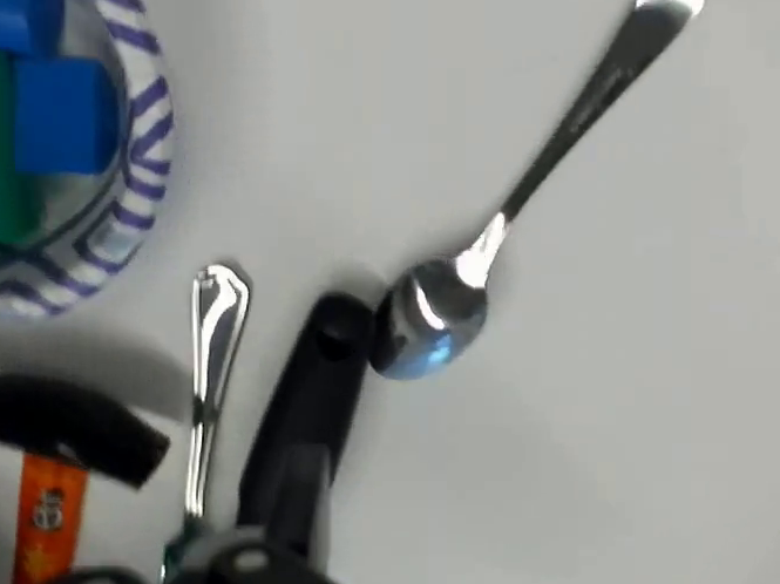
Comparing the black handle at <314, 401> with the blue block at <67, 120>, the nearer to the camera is the blue block.
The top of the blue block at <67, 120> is 1 inch above the table.
